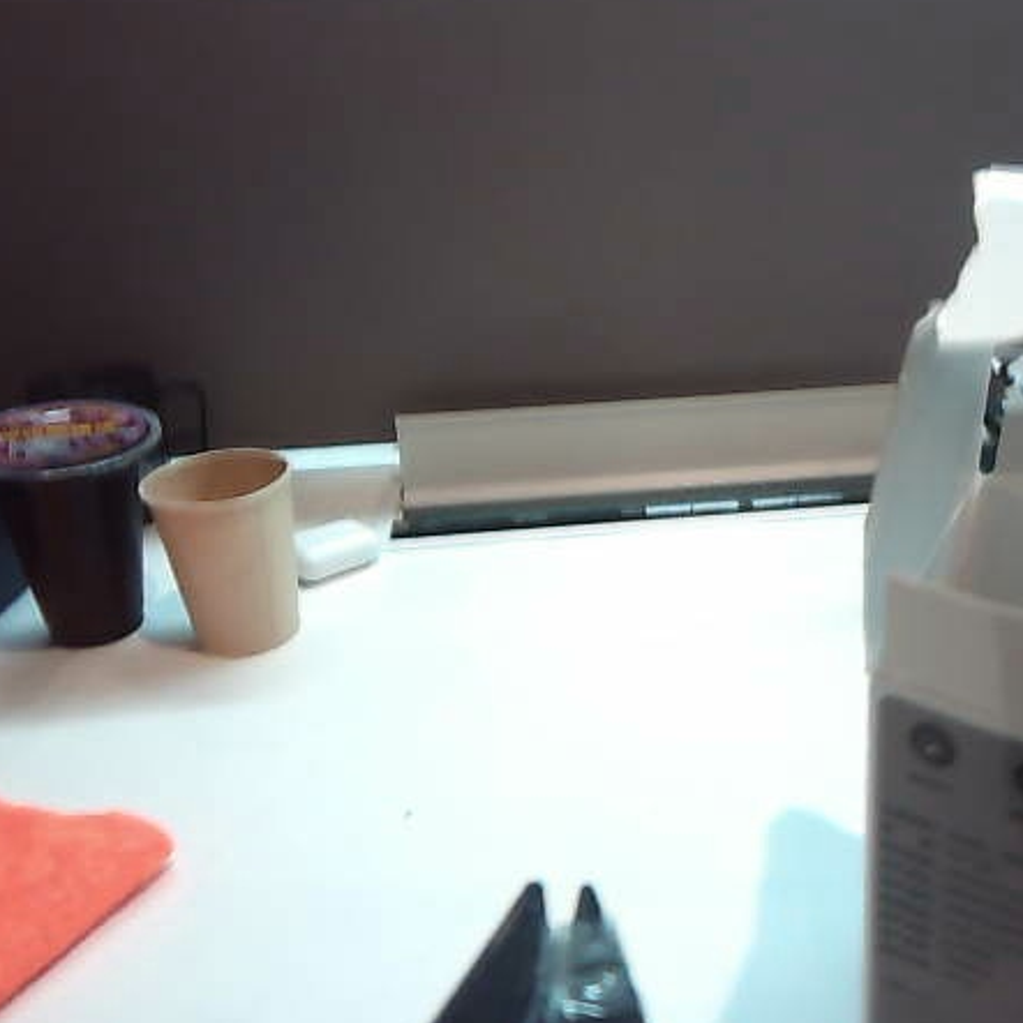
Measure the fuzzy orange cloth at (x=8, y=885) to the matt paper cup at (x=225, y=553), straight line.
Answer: 18.8 cm
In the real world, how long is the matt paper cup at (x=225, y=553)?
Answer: 11.4 cm
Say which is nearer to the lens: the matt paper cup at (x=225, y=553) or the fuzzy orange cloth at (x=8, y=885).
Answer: the fuzzy orange cloth
